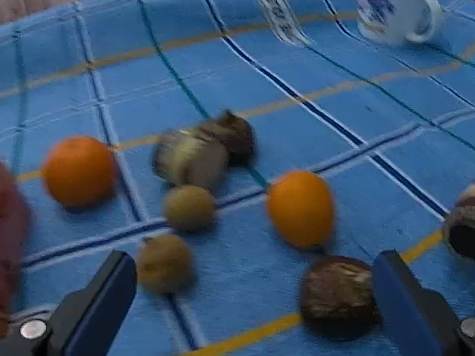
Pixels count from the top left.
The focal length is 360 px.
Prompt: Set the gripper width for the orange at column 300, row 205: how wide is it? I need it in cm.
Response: 3.3 centimetres

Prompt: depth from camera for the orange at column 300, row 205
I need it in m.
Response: 0.169 metres

